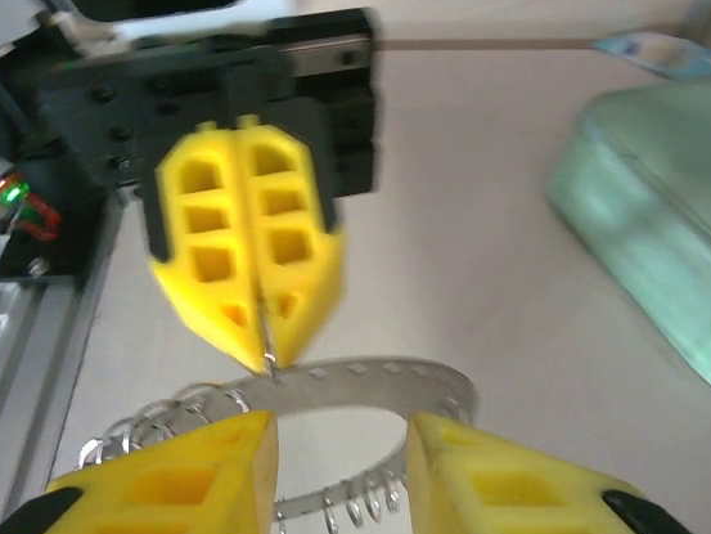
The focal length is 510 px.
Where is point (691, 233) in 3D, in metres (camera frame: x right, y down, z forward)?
(0.225, -0.022, 0.344)

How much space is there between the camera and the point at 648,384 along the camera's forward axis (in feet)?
1.180

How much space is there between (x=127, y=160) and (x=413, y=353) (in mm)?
255

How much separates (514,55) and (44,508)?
0.714m

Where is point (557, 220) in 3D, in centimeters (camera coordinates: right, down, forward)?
(18.2, -4.2, 46.0)

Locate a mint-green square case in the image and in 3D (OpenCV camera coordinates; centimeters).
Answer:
[674,216], at (22.0, -3.5, 35.3)

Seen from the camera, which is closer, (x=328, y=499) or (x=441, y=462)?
(x=441, y=462)

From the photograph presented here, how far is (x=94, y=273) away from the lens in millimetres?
393

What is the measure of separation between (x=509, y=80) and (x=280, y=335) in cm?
58.6

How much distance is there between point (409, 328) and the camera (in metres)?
0.377

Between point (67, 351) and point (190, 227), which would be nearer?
point (190, 227)

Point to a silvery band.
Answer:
(372, 378)

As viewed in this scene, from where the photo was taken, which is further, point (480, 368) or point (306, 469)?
point (480, 368)

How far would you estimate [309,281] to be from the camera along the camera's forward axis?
0.418 ft

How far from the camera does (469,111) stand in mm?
567

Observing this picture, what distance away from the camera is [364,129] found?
0.178m

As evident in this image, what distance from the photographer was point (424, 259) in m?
0.421

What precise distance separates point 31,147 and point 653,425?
1.533ft

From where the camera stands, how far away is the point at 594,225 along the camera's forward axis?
422mm
